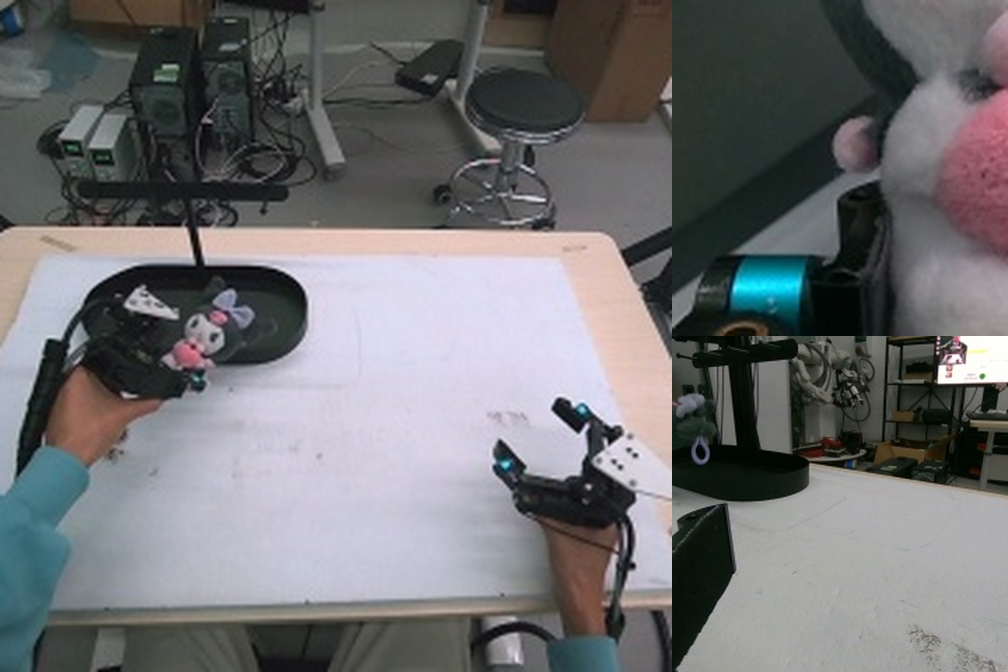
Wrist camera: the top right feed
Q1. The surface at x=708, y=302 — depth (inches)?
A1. approximately 3.3 inches

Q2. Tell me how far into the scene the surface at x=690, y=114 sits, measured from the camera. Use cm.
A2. approximately 21.4 centimetres

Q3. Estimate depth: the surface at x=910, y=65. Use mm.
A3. approximately 72 millimetres

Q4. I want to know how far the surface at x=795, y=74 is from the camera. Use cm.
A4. approximately 21.5 centimetres

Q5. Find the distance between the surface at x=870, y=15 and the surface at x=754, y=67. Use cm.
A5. approximately 15.1 centimetres

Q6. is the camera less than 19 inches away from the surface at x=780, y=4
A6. yes

